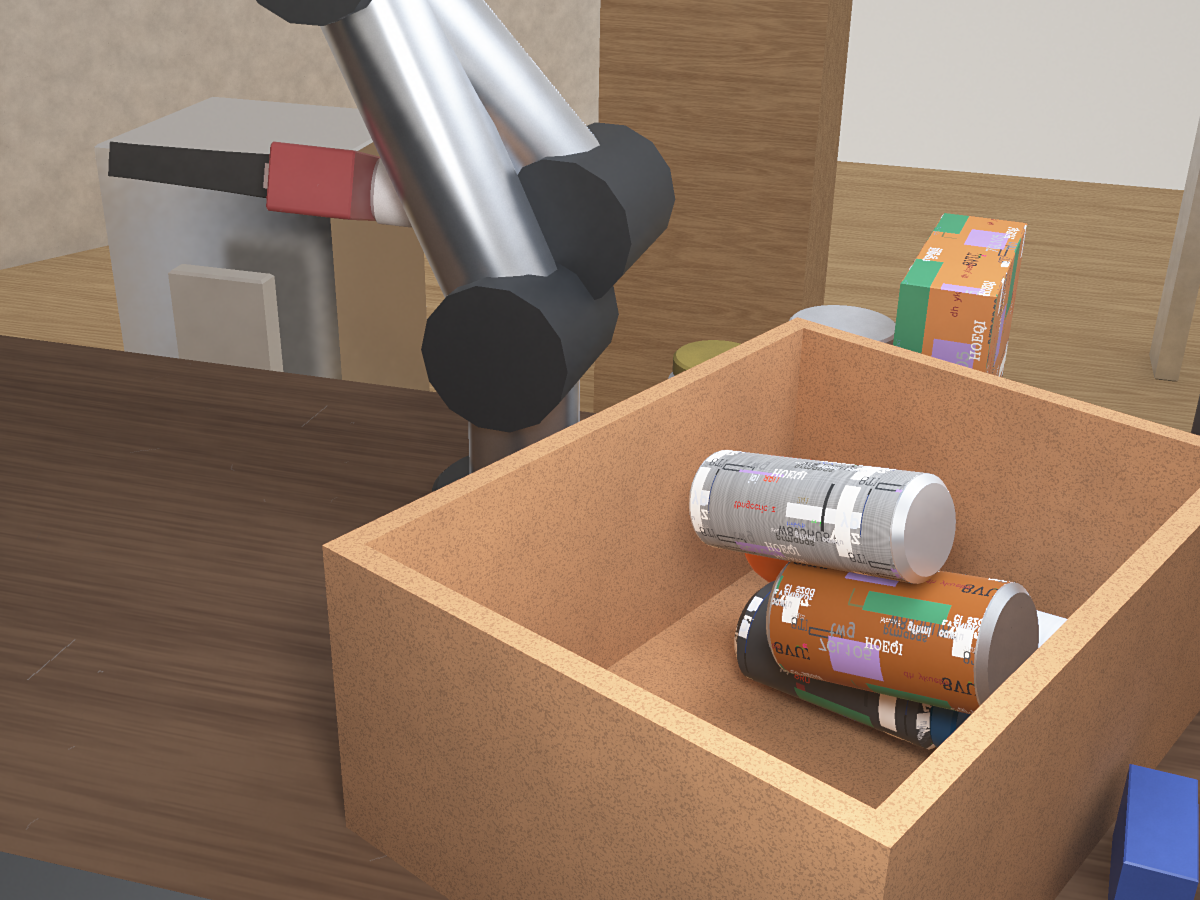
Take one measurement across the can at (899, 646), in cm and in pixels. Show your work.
True size ≈ 5.6 cm
Edges: (892, 695), (909, 583)
Size in pixels = √((909 − 892)² + (695 − 583)²) = 113 px
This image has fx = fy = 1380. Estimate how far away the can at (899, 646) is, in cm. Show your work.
Distance from the camera = focal length × true size / size in pixels = 1380 × 5.6 / 113 = 68.4 cm
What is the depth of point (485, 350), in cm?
88.4
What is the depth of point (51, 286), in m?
3.865
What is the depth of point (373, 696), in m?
0.656
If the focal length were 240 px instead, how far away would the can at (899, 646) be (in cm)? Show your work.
Distance from the camera = focal length × true size / size in pixels = 240 × 5.6 / 113 = 11.9 cm
